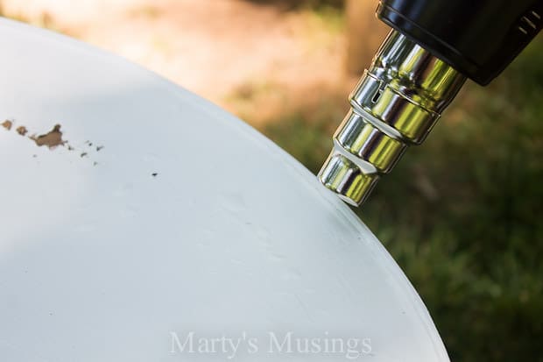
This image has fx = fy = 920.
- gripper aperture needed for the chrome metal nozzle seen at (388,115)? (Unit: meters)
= 0.034
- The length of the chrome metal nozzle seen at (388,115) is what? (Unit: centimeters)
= 6.7
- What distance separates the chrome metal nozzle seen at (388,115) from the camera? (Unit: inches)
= 14.3
